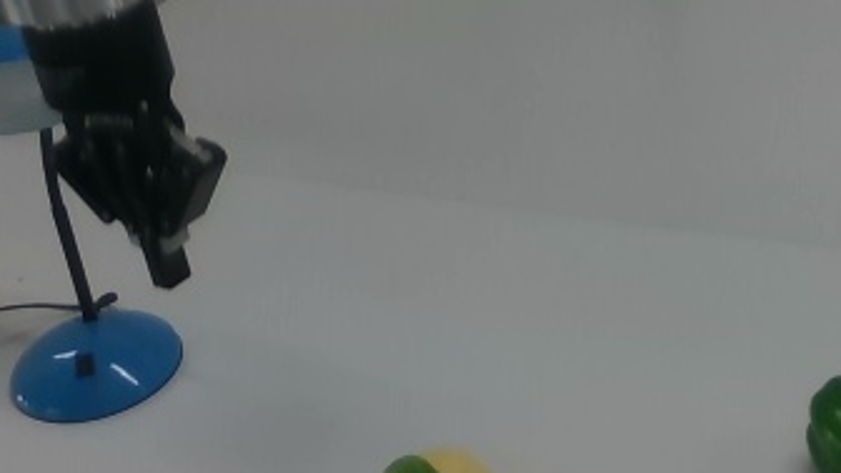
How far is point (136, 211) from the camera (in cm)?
90.7
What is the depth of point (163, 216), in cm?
88.9
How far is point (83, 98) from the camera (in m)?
0.841
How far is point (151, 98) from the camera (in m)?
0.853
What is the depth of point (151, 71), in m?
0.850
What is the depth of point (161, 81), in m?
0.858
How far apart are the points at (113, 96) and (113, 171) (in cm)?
6.5
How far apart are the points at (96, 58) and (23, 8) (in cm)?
4.5
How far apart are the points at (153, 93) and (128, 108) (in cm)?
1.7
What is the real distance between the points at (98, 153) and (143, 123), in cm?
4.2
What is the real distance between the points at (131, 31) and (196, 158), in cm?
7.9
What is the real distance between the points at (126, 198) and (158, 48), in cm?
9.8
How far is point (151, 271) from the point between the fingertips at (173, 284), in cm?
1.8
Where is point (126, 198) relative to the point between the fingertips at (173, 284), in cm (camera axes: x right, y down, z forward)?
-2.1, -5.1, -3.5
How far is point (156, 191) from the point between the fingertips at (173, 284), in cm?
7.0
